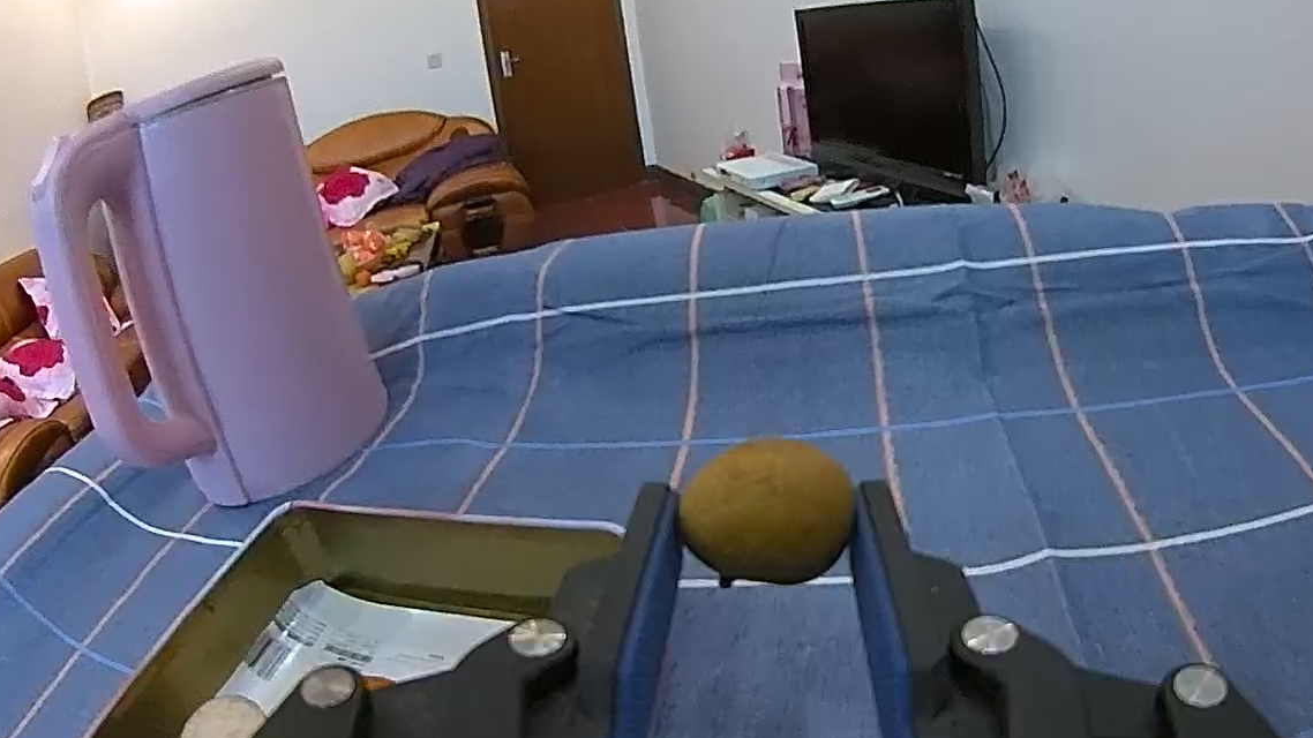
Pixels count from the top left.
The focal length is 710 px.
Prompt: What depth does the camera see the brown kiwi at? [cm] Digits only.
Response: 10.7

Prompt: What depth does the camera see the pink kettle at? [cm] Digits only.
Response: 26.4

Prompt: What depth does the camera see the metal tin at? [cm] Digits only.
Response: 22.0

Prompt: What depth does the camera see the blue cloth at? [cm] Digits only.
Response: 34.0

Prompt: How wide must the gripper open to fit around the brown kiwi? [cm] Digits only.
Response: 2.8

